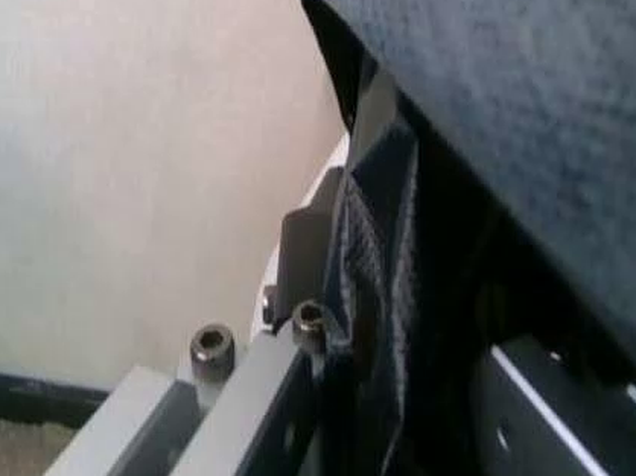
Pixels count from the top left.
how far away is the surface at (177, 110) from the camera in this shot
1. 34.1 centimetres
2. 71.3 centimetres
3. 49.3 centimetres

1

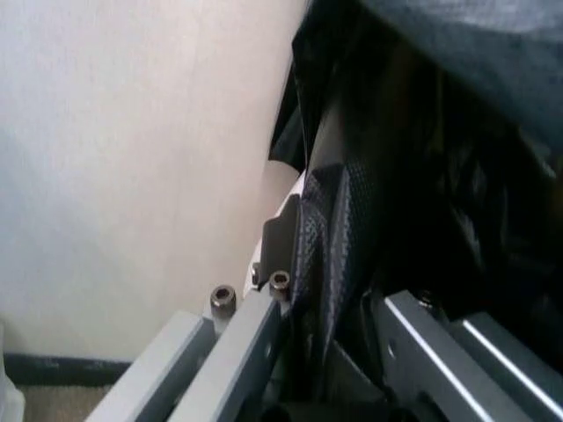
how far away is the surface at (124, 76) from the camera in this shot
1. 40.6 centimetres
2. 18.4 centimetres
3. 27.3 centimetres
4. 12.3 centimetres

3

